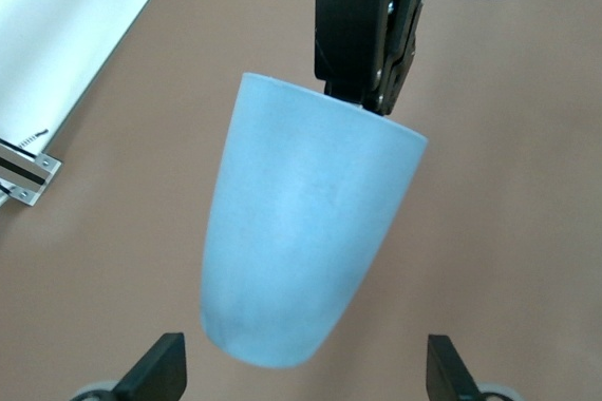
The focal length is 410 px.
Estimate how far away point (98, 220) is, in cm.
62.2
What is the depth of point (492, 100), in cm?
70.7
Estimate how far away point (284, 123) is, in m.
0.204
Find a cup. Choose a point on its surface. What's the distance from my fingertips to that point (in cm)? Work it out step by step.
Where the fingertips would meet: pixel (306, 359), depth ≈ 16.4 cm
Cup: pixel (315, 174), depth ≈ 20.5 cm
Forward = object depth - fingertip depth = 20.5 - 16.4 = 4.1 cm
Right of the fingertips ≈ 0.2 cm
Down from the fingertips ≈ -7.7 cm
Distance = √(forward² + right² + down²) = √(4.1² + 0.2² + (-7.7)²) = 8.7 cm
